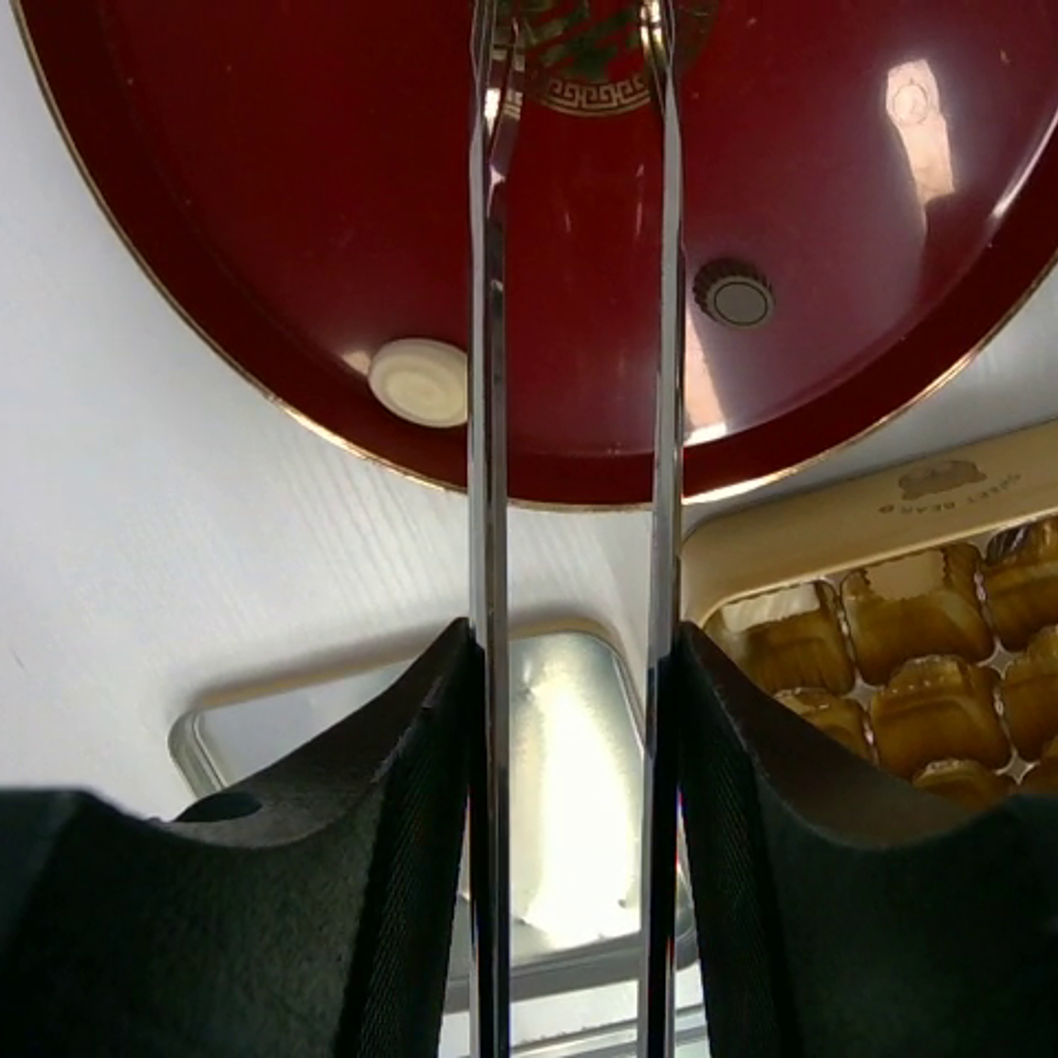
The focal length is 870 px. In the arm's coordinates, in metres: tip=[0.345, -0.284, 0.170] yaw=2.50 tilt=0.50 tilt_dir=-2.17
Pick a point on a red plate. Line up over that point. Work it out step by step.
Red plate: at (895, 159)
Spot straight below the gripper: (587, 420)
Error right in the picture ≈ 0.091 m
Error up in the picture ≈ 0.080 m
Picture right, in the arm's axes = (cos(yaw), sin(yaw)) = (cos(2.50), sin(2.50)) = (-0.801, 0.598)
Picture up, in the arm's axes = (-sin(yaw), cos(yaw)) = (-0.598, -0.801)
Move = error right · picture right + error up · picture up = 0.091 · (-0.801, 0.598) + 0.080 · (-0.598, -0.801) = (-0.121, -0.010) m
New position = tip + move = (0.345, -0.284) + (-0.121, -0.010) = (0.224, -0.294) m
Distance to move = √((-0.121)² + (-0.010)²) = 0.121 m
Already lined up (within 0.02 m)? 0.121 ≥ 0.02, so no
